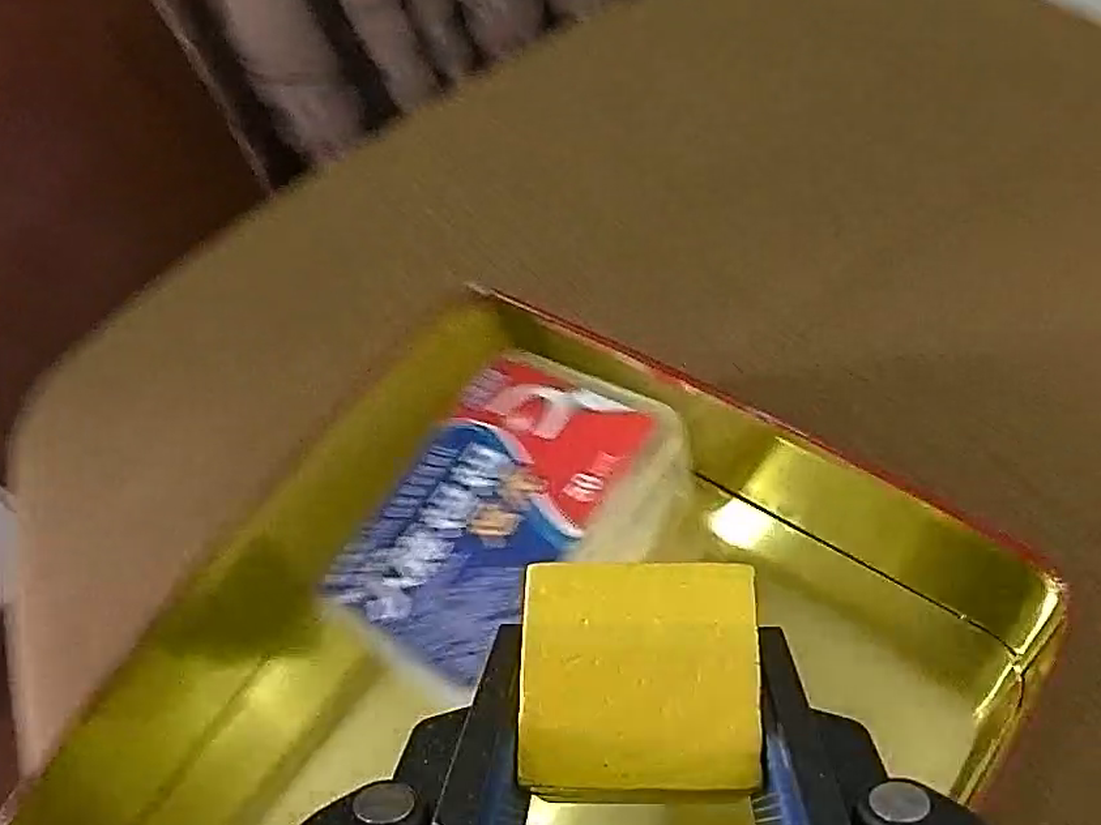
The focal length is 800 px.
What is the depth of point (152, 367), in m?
0.367
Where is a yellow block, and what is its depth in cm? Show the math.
Pixel: (640, 691)
Endpoints: (519, 683), (760, 683)
Apparent span = 760 − 519 = 241 px
Real span ≈ 3.2 cm
Distance = focal length × real span ÷ apparent span = 800 × 3.2 ÷ 241 = 10.6 cm
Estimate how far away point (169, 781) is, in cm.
19.2
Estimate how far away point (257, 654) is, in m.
0.206
